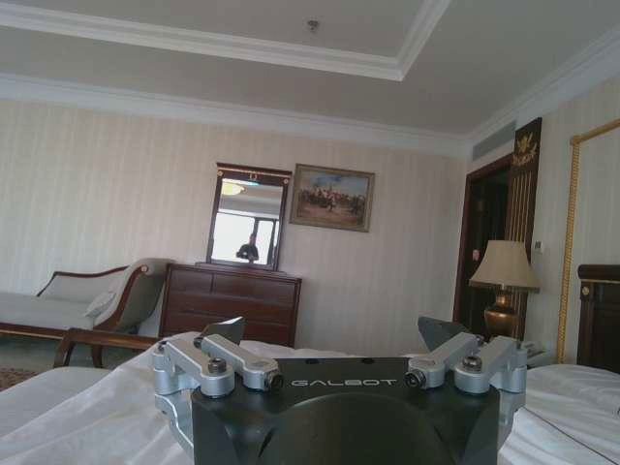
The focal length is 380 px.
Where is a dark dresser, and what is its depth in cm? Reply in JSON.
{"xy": [205, 294], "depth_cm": 320.9}
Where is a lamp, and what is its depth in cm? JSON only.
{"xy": [505, 271], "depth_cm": 242.9}
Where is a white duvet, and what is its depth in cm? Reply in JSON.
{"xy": [110, 425], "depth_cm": 82.3}
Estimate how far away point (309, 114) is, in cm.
374.5
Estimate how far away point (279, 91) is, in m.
3.319
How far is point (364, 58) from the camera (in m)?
2.838
